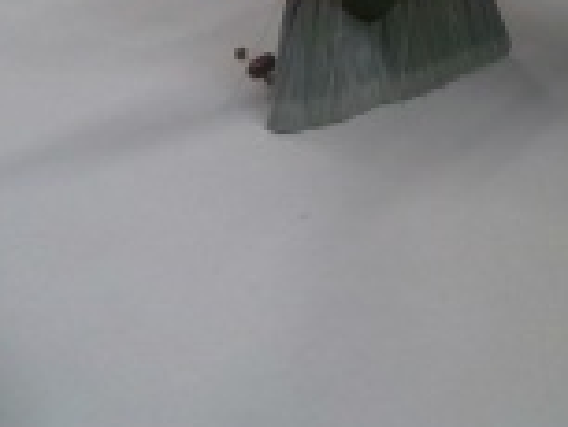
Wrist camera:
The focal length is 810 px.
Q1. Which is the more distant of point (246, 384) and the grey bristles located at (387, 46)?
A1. Farther: the grey bristles located at (387, 46)

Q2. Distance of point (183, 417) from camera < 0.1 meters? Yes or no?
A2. no

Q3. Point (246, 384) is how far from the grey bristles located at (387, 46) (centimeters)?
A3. My estimate is 17.7 centimeters.

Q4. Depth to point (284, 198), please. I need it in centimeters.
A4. It's 28.9 centimeters away.

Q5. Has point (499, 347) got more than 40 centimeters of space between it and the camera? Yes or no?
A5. no

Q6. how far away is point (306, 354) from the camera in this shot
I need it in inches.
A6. 9.3 inches or so.

